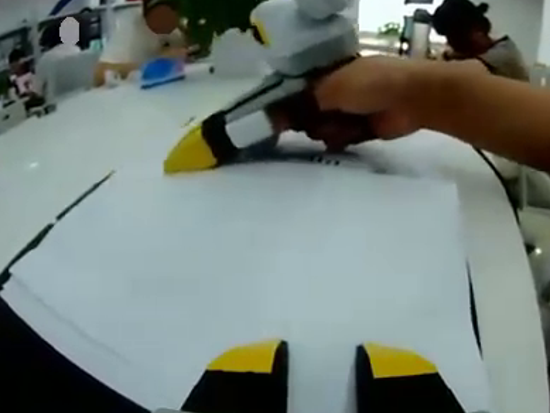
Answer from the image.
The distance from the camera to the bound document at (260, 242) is 17.9 cm.
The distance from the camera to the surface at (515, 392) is 8.3 cm.
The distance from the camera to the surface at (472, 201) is 21.3 cm.
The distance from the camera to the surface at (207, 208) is 21.3 cm.
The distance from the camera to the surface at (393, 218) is 19.1 cm.
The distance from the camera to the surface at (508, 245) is 16.6 cm.
